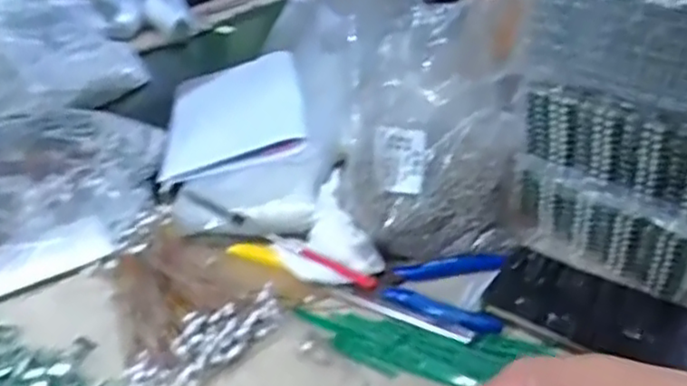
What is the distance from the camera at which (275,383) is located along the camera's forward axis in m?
0.450

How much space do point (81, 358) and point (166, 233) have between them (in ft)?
0.393

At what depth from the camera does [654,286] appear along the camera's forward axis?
1.558 ft

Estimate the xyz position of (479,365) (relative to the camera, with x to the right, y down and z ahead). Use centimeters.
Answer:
(9.3, 11.7, 44.6)

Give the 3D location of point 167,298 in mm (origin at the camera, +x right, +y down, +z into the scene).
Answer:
(-137, 82, 508)

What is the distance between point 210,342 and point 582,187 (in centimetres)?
29.1

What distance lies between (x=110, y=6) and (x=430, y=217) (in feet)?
2.304

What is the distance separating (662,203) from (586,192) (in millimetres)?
52

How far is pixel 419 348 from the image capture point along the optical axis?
463 mm

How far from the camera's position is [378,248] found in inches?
20.63

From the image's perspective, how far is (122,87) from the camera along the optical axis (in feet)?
2.853

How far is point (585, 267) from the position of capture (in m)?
0.516

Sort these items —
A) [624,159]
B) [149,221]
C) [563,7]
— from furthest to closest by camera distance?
[149,221] > [624,159] > [563,7]

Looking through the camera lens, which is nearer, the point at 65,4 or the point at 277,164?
the point at 277,164

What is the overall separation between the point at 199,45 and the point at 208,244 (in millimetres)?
541

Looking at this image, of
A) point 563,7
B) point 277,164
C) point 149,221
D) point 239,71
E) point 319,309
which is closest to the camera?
point 563,7

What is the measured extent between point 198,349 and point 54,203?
221 mm

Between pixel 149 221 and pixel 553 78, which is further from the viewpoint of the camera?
pixel 149 221

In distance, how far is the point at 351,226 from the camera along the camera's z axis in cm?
51.9

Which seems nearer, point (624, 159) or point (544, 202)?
point (624, 159)

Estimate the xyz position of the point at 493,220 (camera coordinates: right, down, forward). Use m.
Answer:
(0.122, 0.022, 0.531)

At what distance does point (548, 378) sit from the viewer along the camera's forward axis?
29.1 cm

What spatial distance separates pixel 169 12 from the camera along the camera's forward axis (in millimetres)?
999
